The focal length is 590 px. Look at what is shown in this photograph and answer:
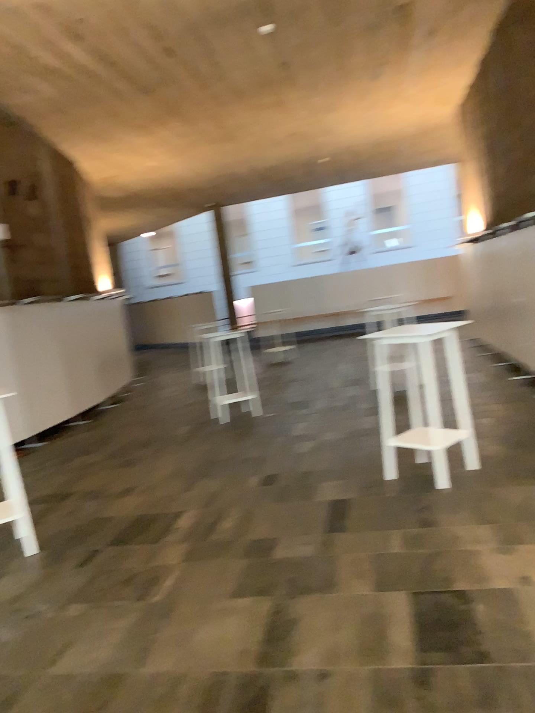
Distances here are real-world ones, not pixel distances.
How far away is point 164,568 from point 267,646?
3.78ft

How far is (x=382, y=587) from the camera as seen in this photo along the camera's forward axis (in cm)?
307

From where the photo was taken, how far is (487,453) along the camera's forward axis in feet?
16.2

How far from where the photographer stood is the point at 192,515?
447cm

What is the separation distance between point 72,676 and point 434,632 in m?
1.66

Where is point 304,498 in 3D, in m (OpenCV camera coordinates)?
(0.29, 1.15, 4.52)

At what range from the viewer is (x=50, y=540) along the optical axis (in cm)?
438

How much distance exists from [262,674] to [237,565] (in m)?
1.05

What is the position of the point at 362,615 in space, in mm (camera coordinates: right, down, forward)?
(463, 1287, 2836)

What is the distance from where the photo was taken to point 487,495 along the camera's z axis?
4078 mm

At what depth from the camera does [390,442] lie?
15.7 feet

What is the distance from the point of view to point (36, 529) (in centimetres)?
467

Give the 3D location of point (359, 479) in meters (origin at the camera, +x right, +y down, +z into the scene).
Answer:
(0.76, 1.06, 4.78)

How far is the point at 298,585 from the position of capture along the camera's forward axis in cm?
322

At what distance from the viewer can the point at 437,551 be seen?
337cm
